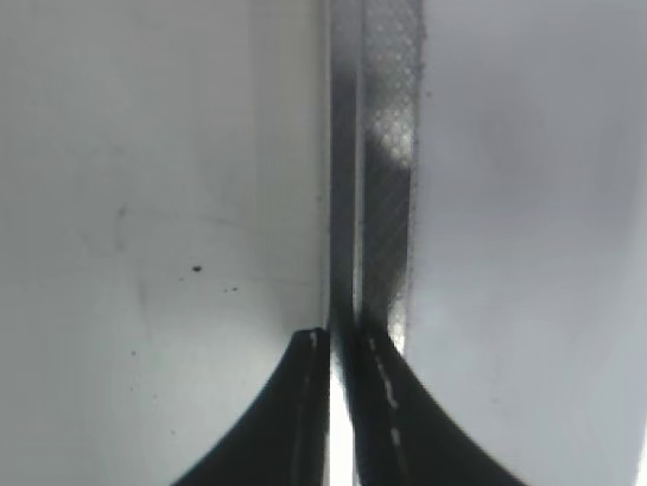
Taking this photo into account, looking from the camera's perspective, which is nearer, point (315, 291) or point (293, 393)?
point (293, 393)

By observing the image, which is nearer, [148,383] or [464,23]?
[464,23]

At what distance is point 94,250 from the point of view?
118mm

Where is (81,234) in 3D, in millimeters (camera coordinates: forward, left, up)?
(117, 48, 2)

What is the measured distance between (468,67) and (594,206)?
3.9cm

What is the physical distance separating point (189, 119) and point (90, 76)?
0.062ft

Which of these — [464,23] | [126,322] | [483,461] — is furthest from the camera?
[126,322]

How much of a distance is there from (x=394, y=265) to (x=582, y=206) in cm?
3.9

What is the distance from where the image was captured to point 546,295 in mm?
125

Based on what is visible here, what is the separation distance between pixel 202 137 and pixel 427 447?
0.068 m

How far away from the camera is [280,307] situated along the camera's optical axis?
12.5 centimetres

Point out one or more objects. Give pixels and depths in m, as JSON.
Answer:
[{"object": "grey frame strip", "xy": [380, 132], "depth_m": 0.110}]

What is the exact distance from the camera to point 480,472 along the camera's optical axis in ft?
0.236

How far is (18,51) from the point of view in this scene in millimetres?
104

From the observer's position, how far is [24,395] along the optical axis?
0.424ft

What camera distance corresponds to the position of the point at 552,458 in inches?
5.52

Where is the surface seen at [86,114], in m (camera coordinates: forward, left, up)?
(0.108, 0.044, 0.024)

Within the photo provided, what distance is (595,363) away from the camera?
13.1 cm
